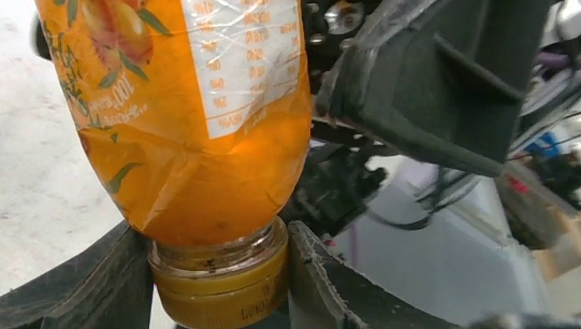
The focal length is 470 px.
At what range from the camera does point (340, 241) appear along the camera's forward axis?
0.634 meters

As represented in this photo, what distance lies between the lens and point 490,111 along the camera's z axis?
0.462ft

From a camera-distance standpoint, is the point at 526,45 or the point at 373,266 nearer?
the point at 526,45

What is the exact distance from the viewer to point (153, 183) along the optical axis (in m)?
0.095

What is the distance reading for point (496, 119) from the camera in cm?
14.1

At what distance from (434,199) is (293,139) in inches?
30.33

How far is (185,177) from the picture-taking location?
0.300 feet

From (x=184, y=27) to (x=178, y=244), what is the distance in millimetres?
50

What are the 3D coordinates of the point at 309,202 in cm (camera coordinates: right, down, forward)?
(1.6, 3.5, 43.4)

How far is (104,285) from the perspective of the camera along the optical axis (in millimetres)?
88

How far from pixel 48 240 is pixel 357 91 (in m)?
0.377

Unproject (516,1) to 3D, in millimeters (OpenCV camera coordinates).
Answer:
(65, -47, 145)

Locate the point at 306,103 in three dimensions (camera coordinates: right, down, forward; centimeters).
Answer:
(0.3, -1.4, 11.1)

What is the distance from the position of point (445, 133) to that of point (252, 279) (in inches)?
2.56

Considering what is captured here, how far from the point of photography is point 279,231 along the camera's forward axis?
0.409 ft

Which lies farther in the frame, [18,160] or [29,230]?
[18,160]

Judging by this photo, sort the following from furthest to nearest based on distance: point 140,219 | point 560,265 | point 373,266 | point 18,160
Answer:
1. point 560,265
2. point 373,266
3. point 18,160
4. point 140,219

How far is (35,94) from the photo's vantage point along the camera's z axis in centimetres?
47.3

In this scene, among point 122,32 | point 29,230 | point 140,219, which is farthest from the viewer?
point 29,230

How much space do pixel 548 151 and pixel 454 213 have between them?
0.666 meters

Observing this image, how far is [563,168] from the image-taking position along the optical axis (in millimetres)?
1368

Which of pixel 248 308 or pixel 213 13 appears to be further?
pixel 248 308

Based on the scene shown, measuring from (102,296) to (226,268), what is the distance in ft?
0.109
